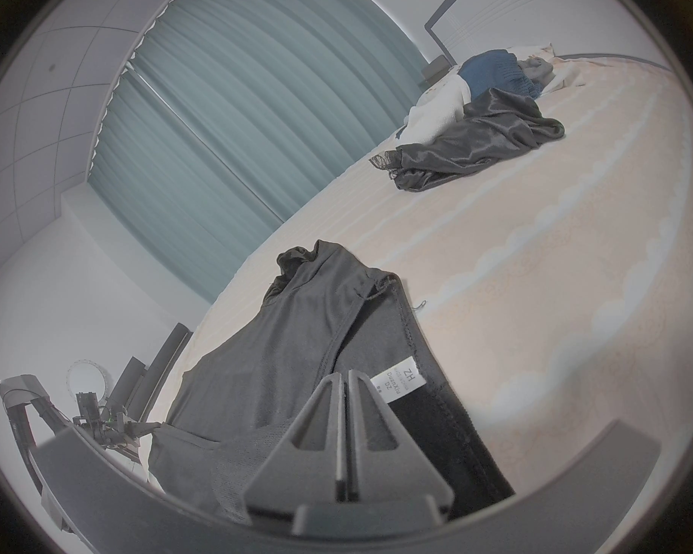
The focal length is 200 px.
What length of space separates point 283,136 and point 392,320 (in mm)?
1676

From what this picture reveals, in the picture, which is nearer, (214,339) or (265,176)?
(214,339)

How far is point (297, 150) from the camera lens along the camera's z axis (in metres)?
1.340

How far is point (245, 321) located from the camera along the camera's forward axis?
1.259 feet

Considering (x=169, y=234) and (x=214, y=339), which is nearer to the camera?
(x=214, y=339)

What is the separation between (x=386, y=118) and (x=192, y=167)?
1.710 meters

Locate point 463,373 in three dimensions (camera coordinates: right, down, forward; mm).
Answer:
(60, 50, 87)

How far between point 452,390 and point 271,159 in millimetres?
1759

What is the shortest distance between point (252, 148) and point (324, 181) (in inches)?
26.10

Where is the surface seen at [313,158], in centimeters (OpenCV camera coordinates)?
(-25.4, -92.4, 137.7)

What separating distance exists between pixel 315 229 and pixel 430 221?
36.7cm

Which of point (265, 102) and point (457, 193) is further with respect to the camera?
point (265, 102)

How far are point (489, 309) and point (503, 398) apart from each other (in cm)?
5.1

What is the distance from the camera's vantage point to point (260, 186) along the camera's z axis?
1.492 m

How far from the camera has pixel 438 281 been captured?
0.138 m

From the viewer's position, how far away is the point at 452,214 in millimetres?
176

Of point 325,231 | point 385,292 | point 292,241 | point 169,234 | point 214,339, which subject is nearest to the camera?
point 385,292

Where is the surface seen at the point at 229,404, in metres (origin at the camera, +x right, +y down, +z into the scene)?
(-0.132, 0.147, 0.179)

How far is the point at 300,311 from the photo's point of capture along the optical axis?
0.228 m

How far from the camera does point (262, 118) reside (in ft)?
3.869

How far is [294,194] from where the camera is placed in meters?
1.539

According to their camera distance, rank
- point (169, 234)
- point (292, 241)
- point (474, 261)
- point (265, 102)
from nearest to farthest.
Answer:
point (474, 261), point (292, 241), point (265, 102), point (169, 234)

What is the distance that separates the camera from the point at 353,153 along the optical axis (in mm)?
1357
